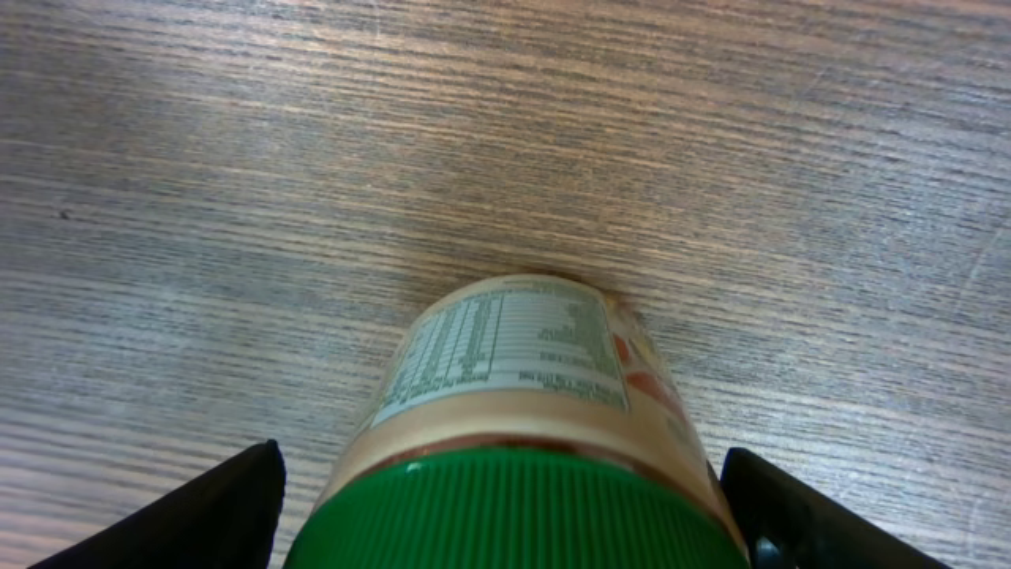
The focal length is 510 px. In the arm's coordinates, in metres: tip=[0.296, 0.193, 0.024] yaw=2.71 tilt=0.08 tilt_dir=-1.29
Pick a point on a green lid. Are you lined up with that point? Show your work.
Green lid: pixel (525, 508)
Going straight down, the gripper lands at: (508, 372)
Error right in the image ≈ 0.004 m
Error up in the image ≈ 0.024 m (as if seen from straight overhead; perspective puts the point's pixel below the landing spot)
Image right, in the arm's axes = (cos(yaw), sin(yaw)) = (cos(2.71), sin(2.71)) = (-0.908, 0.418)
Image up, in the arm's axes = (-sin(yaw), cos(yaw)) = (-0.418, -0.908)
Move = error right × image right + error up × image up = 0.004 × (-0.908, 0.418) + 0.024 × (-0.418, -0.908) = (-0.014, -0.020) m
New position = tip + move = (0.296, 0.193) + (-0.014, -0.020) = (0.282, 0.173) m
Length of the move = √((-0.014)² + (-0.020)²) = 0.024 m
Lined up (within 0.02 m)? 0.024 ≥ 0.02, so no
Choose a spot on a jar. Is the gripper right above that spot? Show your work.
Jar: pixel (522, 463)
Going straight down, the gripper lands at: (508, 372)
Error right in the image ≈ 0.004 m
Error up in the image ≈ 0.025 m (as if seen from straight overhead; perspective puts the point's pixel below the landing spot)
Image right, in the arm's axes = (cos(yaw), sin(yaw)) = (cos(2.71), sin(2.71)) = (-0.908, 0.418)
Image up, in the arm's axes = (-sin(yaw), cos(yaw)) = (-0.418, -0.908)
Move = error right × image right + error up × image up = 0.004 × (-0.908, 0.418) + 0.025 × (-0.418, -0.908) = (-0.014, -0.021) m
New position = tip + move = (0.296, 0.193) + (-0.014, -0.021) = (0.282, 0.172) m
Length of the move = √((-0.014)² + (-0.021)²) = 0.025 m
Lined up (within 0.02 m)? 0.025 ≥ 0.02, so no
